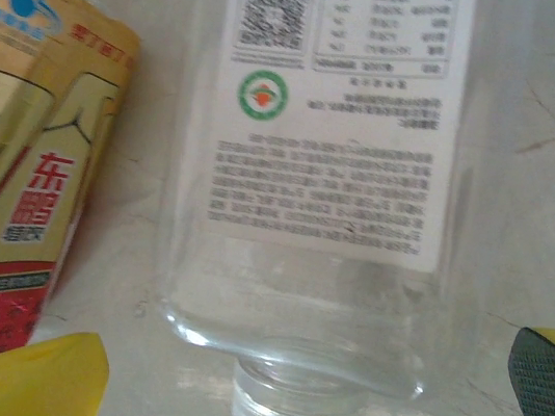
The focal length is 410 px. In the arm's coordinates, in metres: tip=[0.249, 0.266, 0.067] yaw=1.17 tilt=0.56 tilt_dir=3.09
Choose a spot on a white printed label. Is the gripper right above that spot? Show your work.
White printed label: pixel (346, 40)
Going straight down, the gripper lands at: (340, 304)
Gap right in the image ≈ 0.010 m
Gap up in the image ≈ 0.074 m
Image right, in the arm's axes = (cos(yaw), sin(yaw)) = (cos(1.17), sin(1.17)) = (0.390, 0.921)
Image up, in the arm's axes = (-sin(yaw), cos(yaw)) = (-0.921, 0.390)
Move = gap right × image right + gap up × image up = 0.010 × (0.390, 0.921) + 0.074 × (-0.921, 0.390) = (-0.064, 0.038) m
Goal = tip + move = (0.249, 0.266) + (-0.064, 0.038) = (0.185, 0.304) m
Length of the move = √((-0.064)² + 0.038²) = 0.074 m
Lined up (within 0.02 m)? 0.074 ≥ 0.02, so no
